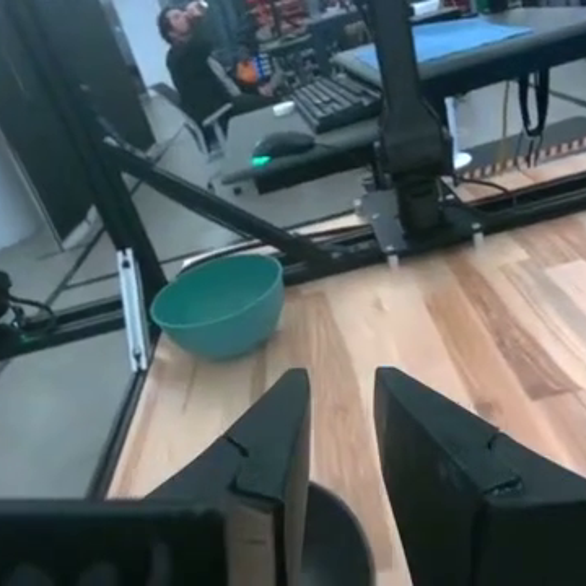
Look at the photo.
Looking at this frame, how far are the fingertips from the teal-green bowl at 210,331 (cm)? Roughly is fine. 43
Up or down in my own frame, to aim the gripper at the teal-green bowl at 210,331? down
